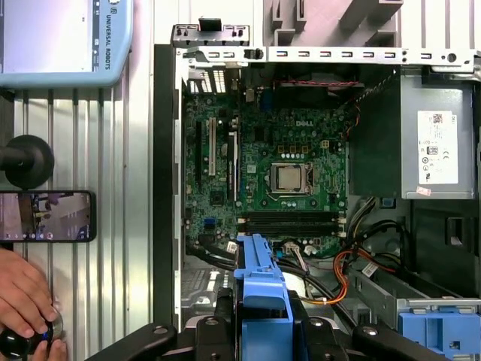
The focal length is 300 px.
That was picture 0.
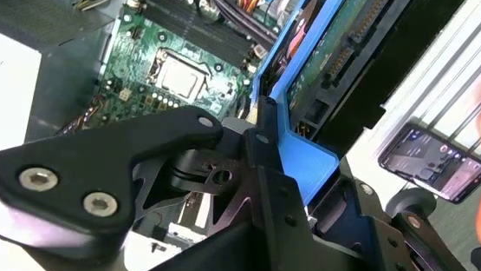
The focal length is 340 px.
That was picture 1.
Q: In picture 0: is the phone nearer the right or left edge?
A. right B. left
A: B.
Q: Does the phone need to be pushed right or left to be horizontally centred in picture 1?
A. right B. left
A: B.
